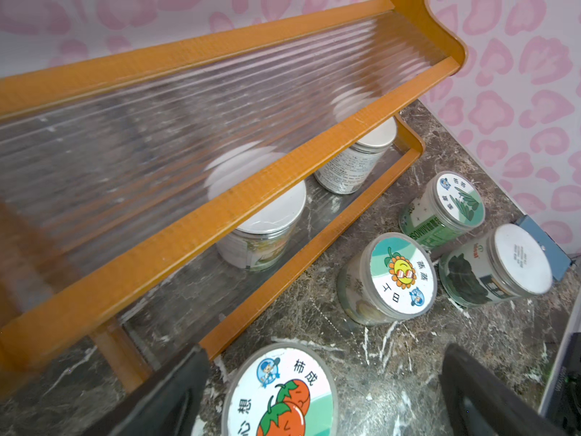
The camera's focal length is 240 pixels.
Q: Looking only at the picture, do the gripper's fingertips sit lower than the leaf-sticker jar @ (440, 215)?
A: yes
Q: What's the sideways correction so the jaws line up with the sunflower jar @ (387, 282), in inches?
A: right: 2.5
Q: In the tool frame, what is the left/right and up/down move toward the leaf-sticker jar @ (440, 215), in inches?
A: right: 6.1 and down: 2.1
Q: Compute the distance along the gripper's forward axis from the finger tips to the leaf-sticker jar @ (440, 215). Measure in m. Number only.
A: 0.224
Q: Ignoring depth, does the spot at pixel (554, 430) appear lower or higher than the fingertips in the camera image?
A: lower
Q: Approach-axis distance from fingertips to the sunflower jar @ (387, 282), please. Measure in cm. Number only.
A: 12.7
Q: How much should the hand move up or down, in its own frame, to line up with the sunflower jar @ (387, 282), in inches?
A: down: 3.0
